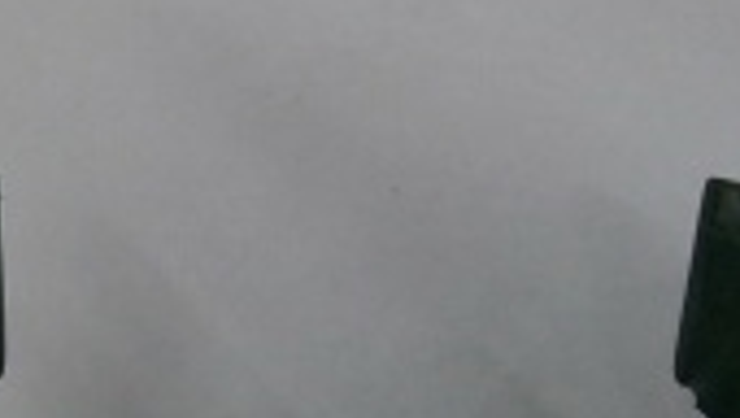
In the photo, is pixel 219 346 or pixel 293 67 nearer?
pixel 219 346

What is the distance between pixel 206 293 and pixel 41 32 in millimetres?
62

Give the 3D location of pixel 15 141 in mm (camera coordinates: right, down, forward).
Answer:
(-57, -11, 146)

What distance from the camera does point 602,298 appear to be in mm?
131

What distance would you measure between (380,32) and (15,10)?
66 millimetres

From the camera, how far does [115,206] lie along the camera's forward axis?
0.455 feet

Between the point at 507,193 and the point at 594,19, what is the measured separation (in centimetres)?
3.9

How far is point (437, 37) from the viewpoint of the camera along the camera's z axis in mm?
158

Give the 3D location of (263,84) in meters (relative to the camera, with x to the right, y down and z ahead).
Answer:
(-0.018, -0.020, 0.152)

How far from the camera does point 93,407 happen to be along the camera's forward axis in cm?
12.1

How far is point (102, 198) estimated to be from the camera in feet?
0.458

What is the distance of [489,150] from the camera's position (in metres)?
0.145

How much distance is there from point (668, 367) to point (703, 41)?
0.058 m

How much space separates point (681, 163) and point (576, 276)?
1.01 inches

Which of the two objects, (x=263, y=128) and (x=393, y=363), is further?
(x=263, y=128)

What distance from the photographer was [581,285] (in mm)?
132

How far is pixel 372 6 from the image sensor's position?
16.2cm

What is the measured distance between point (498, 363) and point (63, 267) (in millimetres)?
62

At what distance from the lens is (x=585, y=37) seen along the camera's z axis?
158mm

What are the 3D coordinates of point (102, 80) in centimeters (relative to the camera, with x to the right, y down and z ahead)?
(-4.5, -2.1, 15.3)
